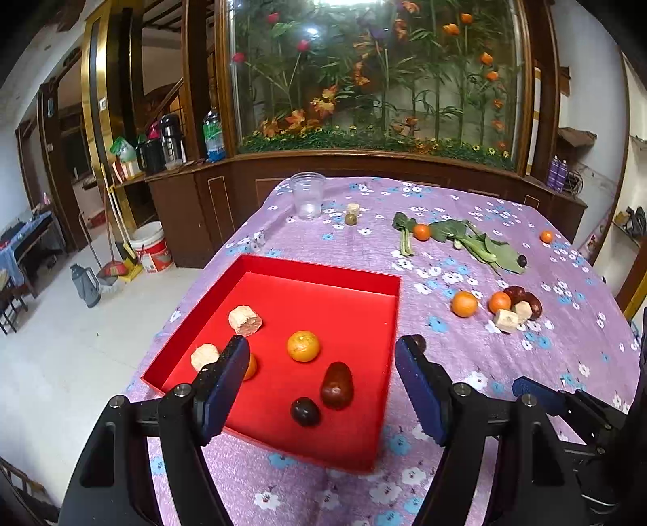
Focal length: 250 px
Is it untrue that the orange located at [464, 304] is not right of the dark round fruit located at [304, 410]? Yes.
Should the camera pan right to bring the orange located at [464, 304] to the centre of the shot? Yes.
When rendering a z-buffer whose values increase with distance from the camera, which has the larger value, the orange located at [464, 304] or the dark round fruit located at [304, 410]? The orange.
